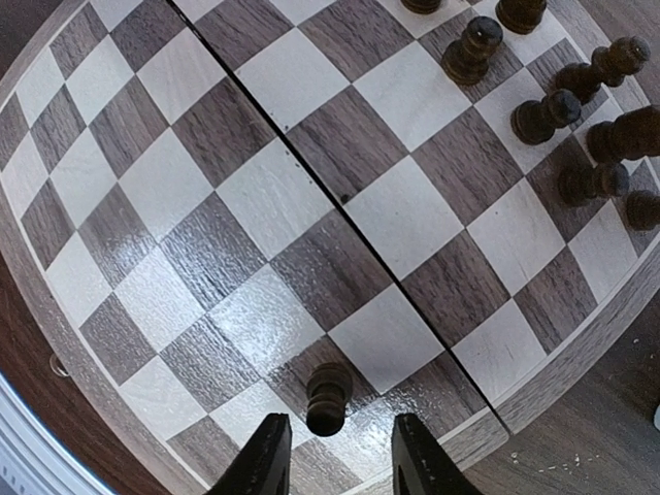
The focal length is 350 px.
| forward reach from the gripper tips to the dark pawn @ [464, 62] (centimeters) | 5.0 |
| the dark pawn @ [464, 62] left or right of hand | right |
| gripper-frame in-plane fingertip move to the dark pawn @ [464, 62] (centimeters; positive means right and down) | 4.0, -10.2 |
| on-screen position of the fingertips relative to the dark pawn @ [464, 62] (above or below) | below |
